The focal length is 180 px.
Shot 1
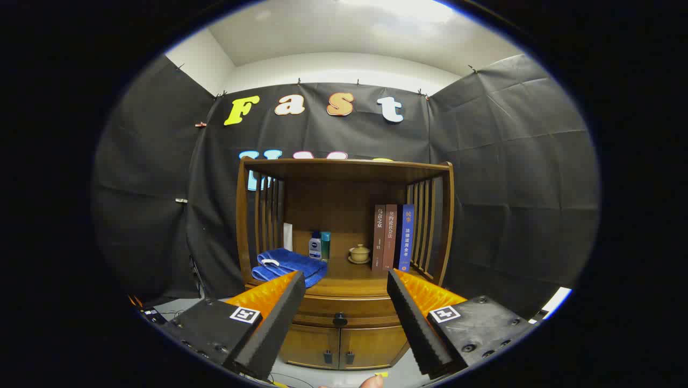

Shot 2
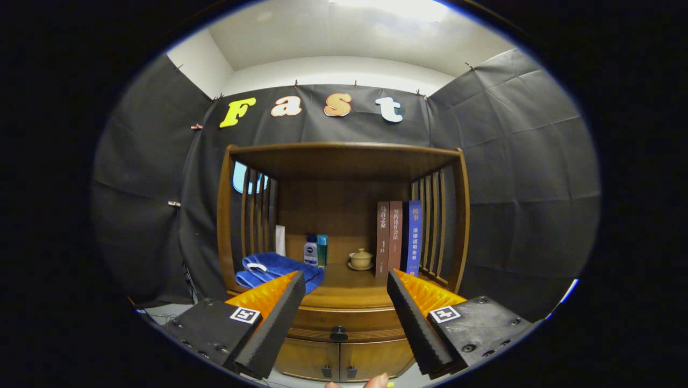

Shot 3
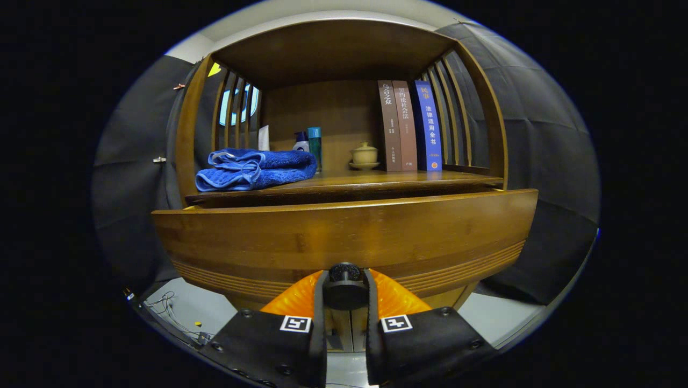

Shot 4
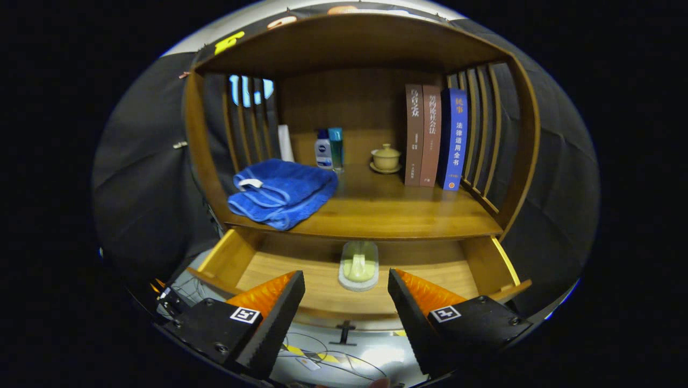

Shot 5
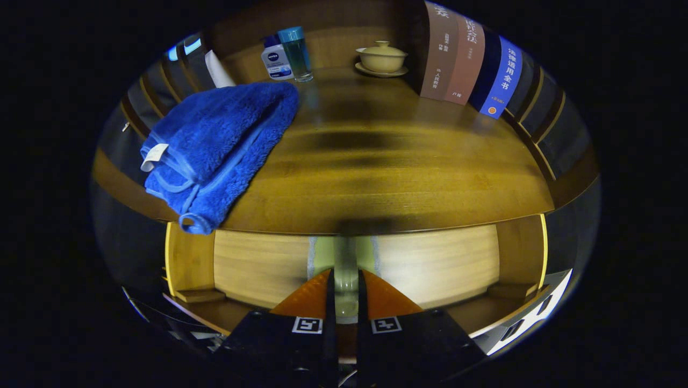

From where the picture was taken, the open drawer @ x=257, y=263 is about 22.1 centimeters away.
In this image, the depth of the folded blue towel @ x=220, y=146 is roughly 10.6 centimeters.
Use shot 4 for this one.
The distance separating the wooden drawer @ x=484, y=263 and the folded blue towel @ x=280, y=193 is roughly 40.0 centimeters.
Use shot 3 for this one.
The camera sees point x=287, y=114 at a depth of 49.5 centimeters.
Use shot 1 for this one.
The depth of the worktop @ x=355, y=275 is 54.8 centimeters.
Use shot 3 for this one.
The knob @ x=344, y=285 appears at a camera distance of 11.2 centimeters.
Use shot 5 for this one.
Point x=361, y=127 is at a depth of 16.5 centimeters.
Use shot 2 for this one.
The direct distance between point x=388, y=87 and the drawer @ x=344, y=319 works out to 186.5 centimeters.
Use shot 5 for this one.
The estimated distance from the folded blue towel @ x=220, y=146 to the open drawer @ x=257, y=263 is 19.7 centimeters.
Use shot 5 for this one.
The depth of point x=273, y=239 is 23.1 centimeters.
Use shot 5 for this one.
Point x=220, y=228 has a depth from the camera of 12.8 centimeters.
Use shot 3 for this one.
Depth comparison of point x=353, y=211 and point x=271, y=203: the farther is point x=271, y=203.
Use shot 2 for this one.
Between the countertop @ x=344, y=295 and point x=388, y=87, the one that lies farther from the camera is point x=388, y=87.
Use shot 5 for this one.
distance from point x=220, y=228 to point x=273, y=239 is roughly 10.9 centimeters
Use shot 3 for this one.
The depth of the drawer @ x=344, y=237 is 14.6 centimeters.
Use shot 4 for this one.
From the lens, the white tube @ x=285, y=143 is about 45.5 centimeters away.
